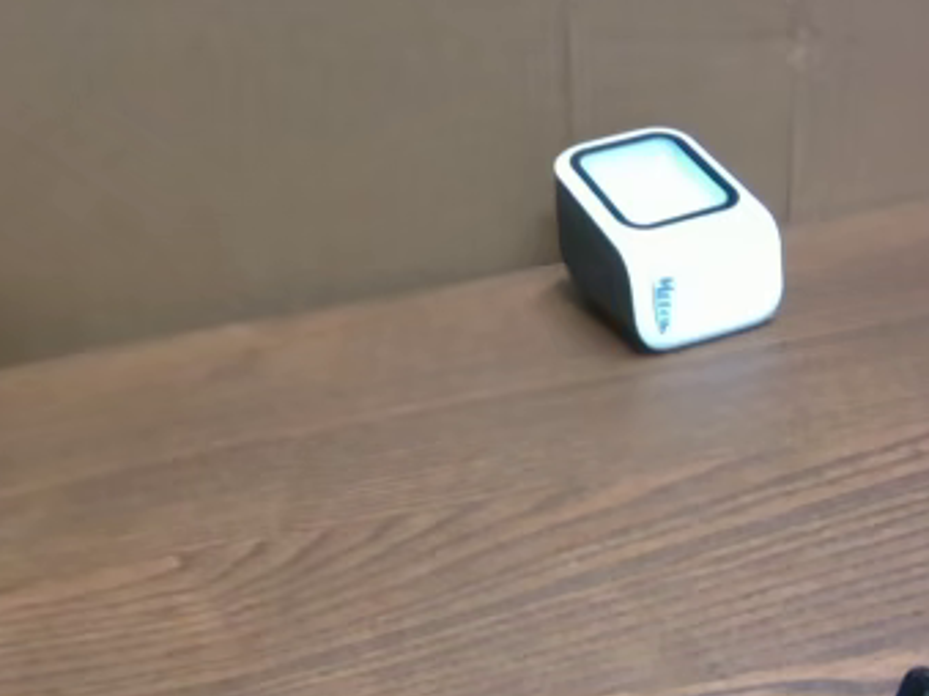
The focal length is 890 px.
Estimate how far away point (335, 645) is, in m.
0.339
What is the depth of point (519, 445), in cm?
43.3
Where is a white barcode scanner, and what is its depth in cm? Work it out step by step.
Location: (667, 239)
Endpoints: (562, 262), (767, 211)
Size in the image = √((767 - 562)² + (262 - 211)²) = 211 px
True size ≈ 12.1 cm
Depth = focal length × true size / size in the image = 890 × 12.1 / 211 = 51.0 cm
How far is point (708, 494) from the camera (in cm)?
37.5
